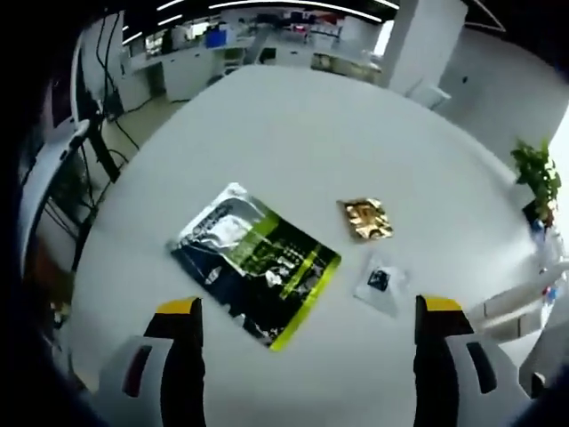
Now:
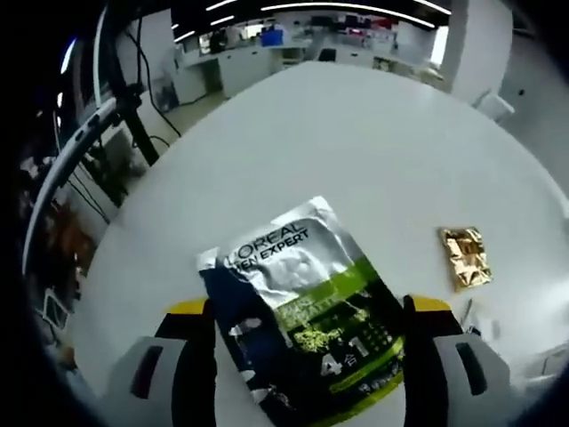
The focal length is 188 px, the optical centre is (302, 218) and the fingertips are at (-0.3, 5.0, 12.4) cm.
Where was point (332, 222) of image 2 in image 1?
[246, 196]
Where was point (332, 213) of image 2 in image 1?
[244, 191]
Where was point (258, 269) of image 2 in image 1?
[208, 237]
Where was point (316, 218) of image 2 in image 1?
[235, 197]
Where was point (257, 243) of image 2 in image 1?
[203, 222]
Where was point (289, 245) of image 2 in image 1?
[223, 217]
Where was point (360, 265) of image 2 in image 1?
[269, 215]
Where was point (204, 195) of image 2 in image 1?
[167, 196]
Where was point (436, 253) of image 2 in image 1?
[338, 218]
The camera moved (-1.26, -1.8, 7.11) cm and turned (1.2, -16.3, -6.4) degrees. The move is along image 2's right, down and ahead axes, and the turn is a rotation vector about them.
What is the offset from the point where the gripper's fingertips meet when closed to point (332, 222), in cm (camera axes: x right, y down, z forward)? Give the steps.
Match in image 1: (246, 196)
Lens distortion: too large to triangulate
Depth by eye ≈ 15.3 cm
Right of the camera = (x - centre x) · depth / focal length = (332 - 302) · 15.3 / 188 = 2.4 cm
Down from the camera = (y - centre y) · depth / focal length = (222 - 218) · 15.3 / 188 = 0.3 cm
Offset = (right, down, depth) - fingertips = (2.4, 0.3, 15.3) - (-0.3, 5.0, 12.4) = (2.7, -4.7, 2.9) cm
Between the fingers? no
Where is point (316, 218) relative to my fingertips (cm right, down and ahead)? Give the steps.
Match in image 1: (235, 197)
Lens distortion: too large to triangulate
Depth by eye ≈ 15.6 cm
Right of the camera = (x - centre x) · depth / focal length = (316 - 302) · 15.6 / 188 = 1.2 cm
Down from the camera = (y - centre y) · depth / focal length = (218 - 218) · 15.6 / 188 = 0.0 cm
Offset = (right, down, depth) - fingertips = (1.2, 0.0, 15.6) - (-0.3, 5.0, 12.4) = (1.5, -5.0, 3.2) cm
Between the fingers? no
